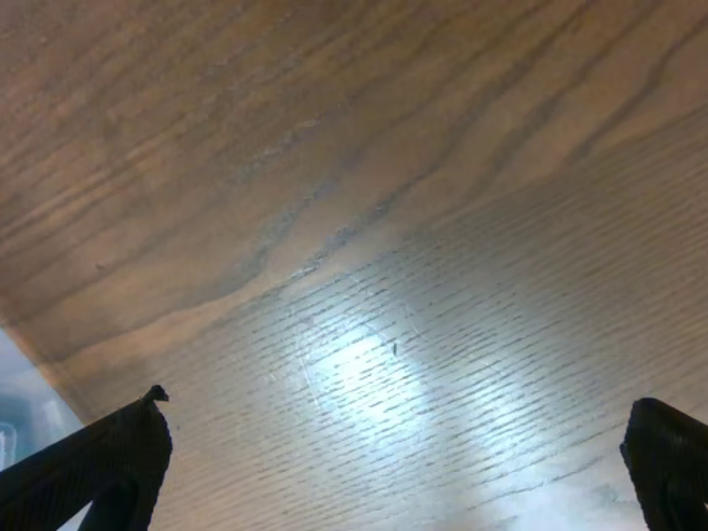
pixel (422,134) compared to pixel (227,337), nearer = pixel (422,134)
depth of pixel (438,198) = 21 cm
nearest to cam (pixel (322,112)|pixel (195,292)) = pixel (322,112)
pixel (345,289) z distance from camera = 23 cm
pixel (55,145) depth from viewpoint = 22 cm
